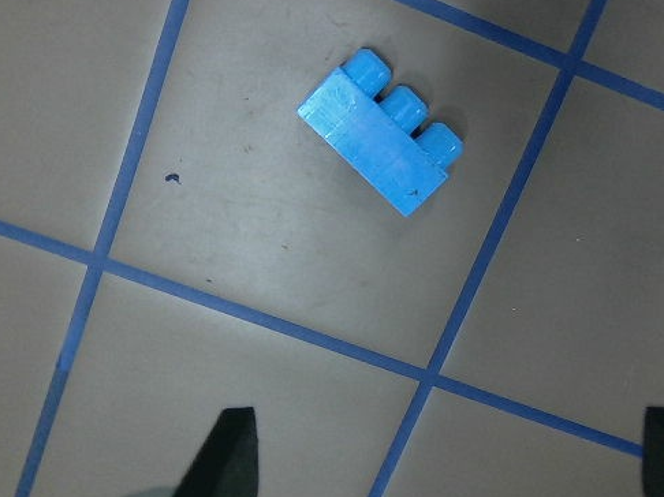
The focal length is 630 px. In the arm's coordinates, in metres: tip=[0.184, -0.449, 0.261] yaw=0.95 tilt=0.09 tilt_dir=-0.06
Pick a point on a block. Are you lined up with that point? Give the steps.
Block: pixel (369, 131)
Spot straight below the gripper: (408, 208)
Gap right in the picture ≈ -0.023 m
Gap up in the picture ≈ 0.049 m
Picture right, in the arm's axes = (cos(yaw), sin(yaw)) = (cos(0.95), sin(0.95)) = (0.582, 0.813)
Picture up, in the arm's axes = (-sin(yaw), cos(yaw)) = (-0.813, 0.582)
Move = gap right × picture right + gap up × picture up = -0.023 × (0.582, 0.813) + 0.049 × (-0.813, 0.582) = (-0.053, 0.010) m
New position = tip + move = (0.184, -0.449) + (-0.053, 0.010) = (0.131, -0.439) m
Length of the move = √((-0.053)² + 0.010²) = 0.054 m
Lined up (within 0.02 m)? 0.054 ≥ 0.02, so no
